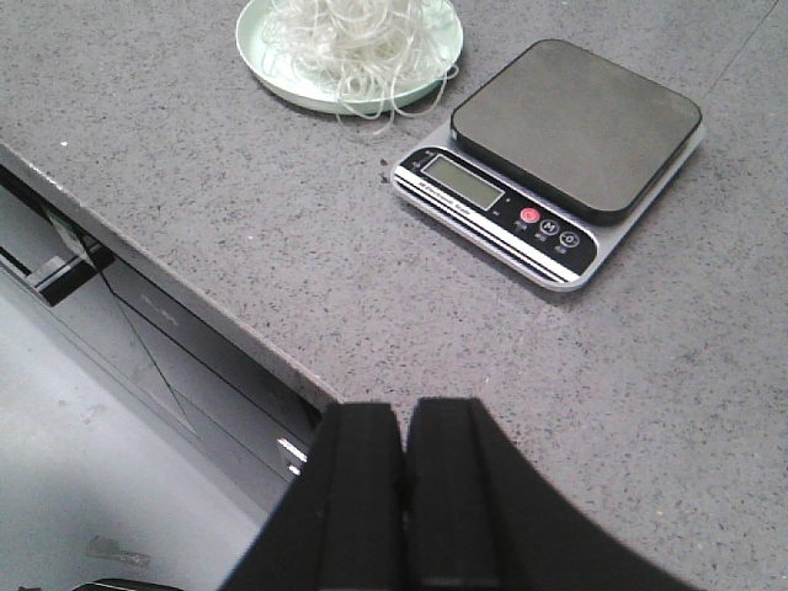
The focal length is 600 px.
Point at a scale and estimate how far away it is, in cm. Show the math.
Position in the image: (546, 166)
Edge pixels: (476, 91), (635, 221)
Apparent span = √((635 - 476)² + (221 - 91)²) = 205 px
Real span ≈ 14.3 cm
Depth = focal length · real span / apparent span = 600 · 14.3 / 205 = 41.9 cm
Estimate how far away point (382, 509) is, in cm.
7.9
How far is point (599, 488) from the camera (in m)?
0.31
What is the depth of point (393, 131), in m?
0.46
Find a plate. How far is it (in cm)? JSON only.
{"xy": [277, 74], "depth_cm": 47.7}
